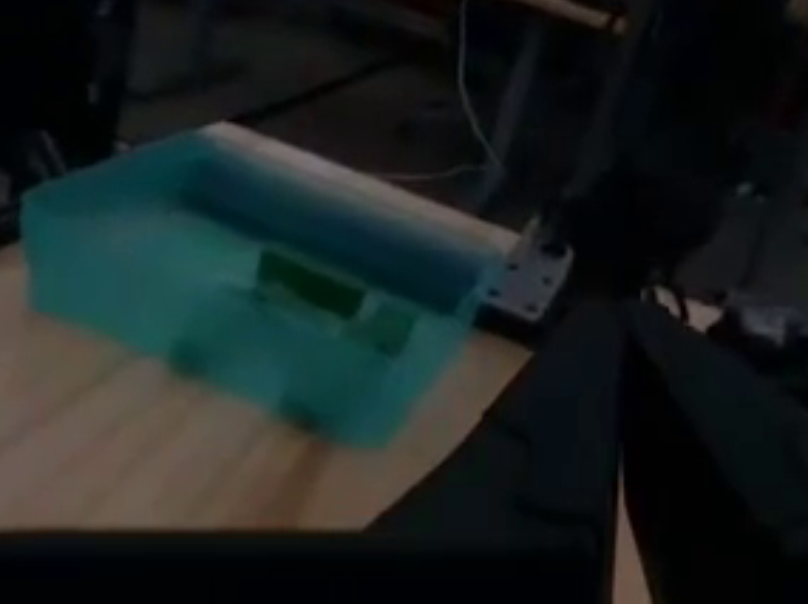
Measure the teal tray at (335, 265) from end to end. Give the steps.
True size: about 26.4 cm
Edge pixels: (33, 190), (449, 358)
Size in pixels = sqrt((449 - 33)^2 + (358 - 190)^2) = 449 px
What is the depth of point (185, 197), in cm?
68.1
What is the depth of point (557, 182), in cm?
318.9
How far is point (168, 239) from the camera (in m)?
0.636
